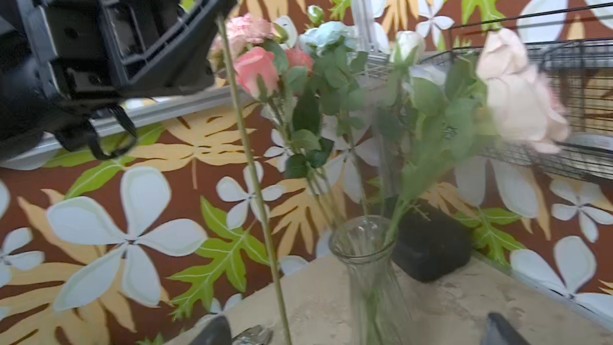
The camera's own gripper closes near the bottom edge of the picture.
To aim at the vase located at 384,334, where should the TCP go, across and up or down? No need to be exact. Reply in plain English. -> Adjust 4 centimetres to the right and 34 centimetres down.
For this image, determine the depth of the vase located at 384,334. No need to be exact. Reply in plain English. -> 46 centimetres from the camera.
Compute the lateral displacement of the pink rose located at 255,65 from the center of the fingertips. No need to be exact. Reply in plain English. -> About 11 centimetres to the left.
